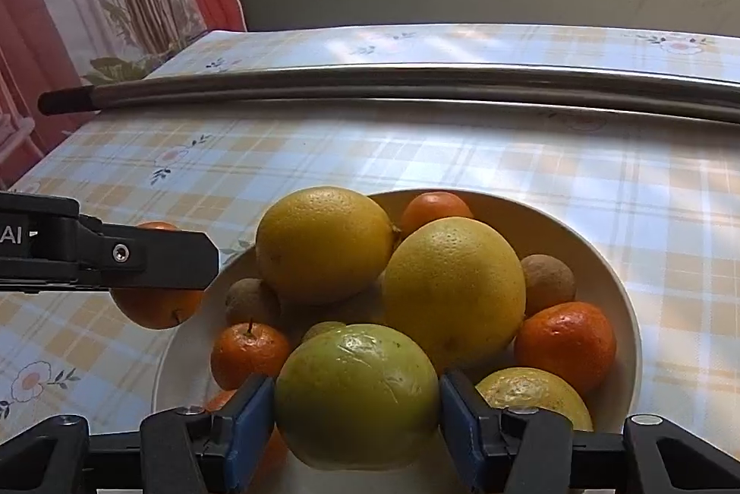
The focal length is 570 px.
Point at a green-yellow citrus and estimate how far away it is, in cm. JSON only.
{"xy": [358, 397], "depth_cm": 11.8}
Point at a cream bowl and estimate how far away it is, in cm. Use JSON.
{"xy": [618, 306], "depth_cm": 20.6}
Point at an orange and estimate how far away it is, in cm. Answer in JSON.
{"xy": [155, 310], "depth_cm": 17.5}
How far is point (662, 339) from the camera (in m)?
0.217
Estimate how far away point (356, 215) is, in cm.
25.0
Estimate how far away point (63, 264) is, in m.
0.123
